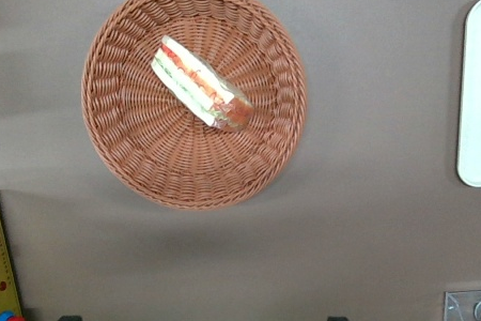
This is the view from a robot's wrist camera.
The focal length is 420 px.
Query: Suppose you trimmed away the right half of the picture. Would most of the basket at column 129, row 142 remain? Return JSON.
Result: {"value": "yes"}
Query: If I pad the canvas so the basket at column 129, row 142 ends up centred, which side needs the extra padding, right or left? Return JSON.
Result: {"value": "left"}
